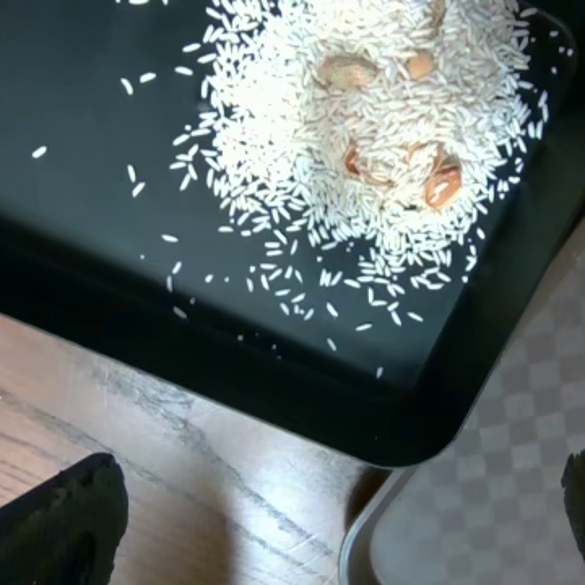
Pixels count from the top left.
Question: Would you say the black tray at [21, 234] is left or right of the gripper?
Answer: left

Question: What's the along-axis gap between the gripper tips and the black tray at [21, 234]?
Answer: about 126 millimetres

